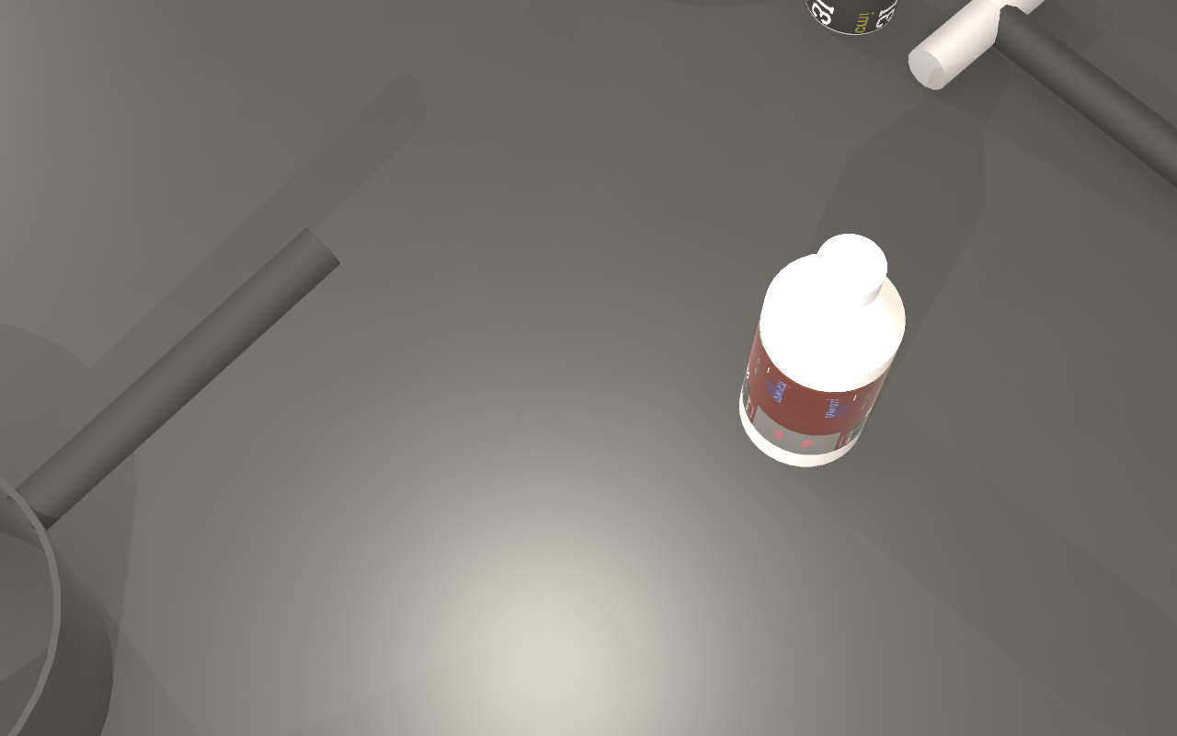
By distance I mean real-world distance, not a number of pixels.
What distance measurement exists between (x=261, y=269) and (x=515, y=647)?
211 millimetres

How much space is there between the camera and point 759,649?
2.422ft

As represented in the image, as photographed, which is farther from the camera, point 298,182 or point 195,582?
point 298,182

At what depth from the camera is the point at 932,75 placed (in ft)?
2.86

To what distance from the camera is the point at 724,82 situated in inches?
34.68

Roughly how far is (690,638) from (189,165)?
371 mm

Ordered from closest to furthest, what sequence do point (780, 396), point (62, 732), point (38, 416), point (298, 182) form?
point (62, 732)
point (780, 396)
point (38, 416)
point (298, 182)

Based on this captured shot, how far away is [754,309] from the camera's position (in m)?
0.82

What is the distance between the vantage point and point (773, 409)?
29.08 inches

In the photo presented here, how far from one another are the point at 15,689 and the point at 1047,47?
24.63 inches

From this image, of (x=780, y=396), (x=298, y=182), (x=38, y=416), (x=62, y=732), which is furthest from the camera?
(x=298, y=182)

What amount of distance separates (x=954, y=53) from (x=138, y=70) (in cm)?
45.3

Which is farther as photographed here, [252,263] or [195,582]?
[252,263]

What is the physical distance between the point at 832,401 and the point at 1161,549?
192 mm

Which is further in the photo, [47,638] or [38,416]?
[38,416]

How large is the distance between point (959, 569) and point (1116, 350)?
152mm

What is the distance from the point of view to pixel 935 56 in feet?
2.82

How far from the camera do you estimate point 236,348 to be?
68.2 centimetres

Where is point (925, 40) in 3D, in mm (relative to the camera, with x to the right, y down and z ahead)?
(187, -182, 872)

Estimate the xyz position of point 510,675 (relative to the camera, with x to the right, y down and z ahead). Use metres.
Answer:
(-0.036, 0.143, 0.730)

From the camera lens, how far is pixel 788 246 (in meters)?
0.83

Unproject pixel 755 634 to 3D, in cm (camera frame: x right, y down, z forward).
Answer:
(7.9, 12.6, 74.1)

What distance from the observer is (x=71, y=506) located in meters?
0.67
